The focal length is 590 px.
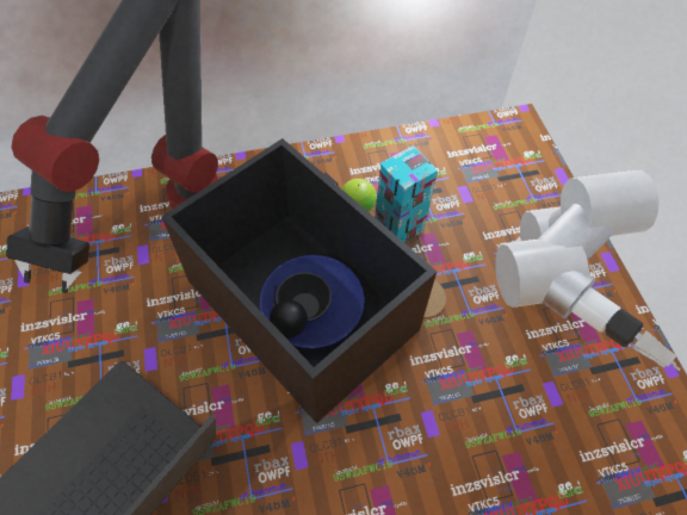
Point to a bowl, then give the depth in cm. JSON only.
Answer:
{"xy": [307, 293], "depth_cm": 114.7}

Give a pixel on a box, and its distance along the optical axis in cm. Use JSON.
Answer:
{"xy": [404, 193], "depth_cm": 106.7}

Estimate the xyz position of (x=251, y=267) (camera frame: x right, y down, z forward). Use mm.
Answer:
(-184, 20, 1186)

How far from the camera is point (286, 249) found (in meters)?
1.210

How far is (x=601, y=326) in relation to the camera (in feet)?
2.780

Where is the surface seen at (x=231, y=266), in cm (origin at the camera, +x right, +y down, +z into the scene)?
(-22.3, 1.8, 118.7)

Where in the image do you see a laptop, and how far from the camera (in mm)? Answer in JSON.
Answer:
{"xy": [96, 465], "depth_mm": 974}

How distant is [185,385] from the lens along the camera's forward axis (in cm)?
106.0

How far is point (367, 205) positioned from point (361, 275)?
0.158 meters

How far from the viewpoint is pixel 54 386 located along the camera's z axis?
1055 millimetres

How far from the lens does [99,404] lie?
40.46 inches

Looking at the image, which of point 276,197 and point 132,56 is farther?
point 276,197

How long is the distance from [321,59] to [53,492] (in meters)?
1.006

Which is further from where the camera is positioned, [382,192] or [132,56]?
[382,192]

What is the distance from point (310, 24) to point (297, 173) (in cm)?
38.5

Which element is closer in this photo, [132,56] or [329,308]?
[132,56]

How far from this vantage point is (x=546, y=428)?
1030 mm

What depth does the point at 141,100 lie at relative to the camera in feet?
4.362

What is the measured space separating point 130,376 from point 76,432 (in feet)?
0.398

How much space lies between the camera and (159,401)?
1.033 meters

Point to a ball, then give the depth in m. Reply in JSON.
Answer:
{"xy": [289, 318], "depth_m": 1.009}
